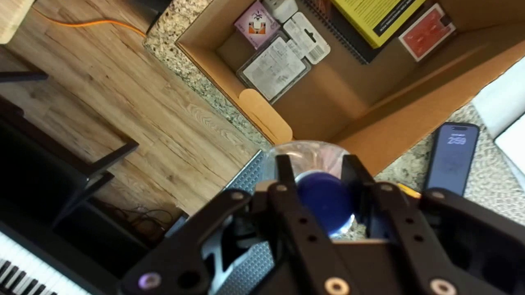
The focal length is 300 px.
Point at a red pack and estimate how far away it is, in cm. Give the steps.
Position in the image: (426, 32)
Endpoints: (416, 20), (438, 45)
Span in pixels = √((438 - 416)² + (45 - 20)²) = 33 px
Real span ≈ 6.6 cm
Distance = focal length · real span / span in pixels = 300 · 6.6 / 33 = 60.0 cm
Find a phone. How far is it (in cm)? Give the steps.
Position in the image: (453, 157)
Endpoints: (430, 153), (472, 161)
Span in pixels = √((472 - 430)² + (161 - 153)²) = 43 px
Real span ≈ 7.3 cm
Distance = focal length · real span / span in pixels = 300 · 7.3 / 43 = 50.9 cm
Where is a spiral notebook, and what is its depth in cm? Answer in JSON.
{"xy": [356, 53], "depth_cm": 60.7}
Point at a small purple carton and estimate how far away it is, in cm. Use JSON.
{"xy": [257, 26], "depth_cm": 54.8}
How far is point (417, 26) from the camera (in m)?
0.585
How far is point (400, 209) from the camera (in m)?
0.104
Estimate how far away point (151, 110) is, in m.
1.520
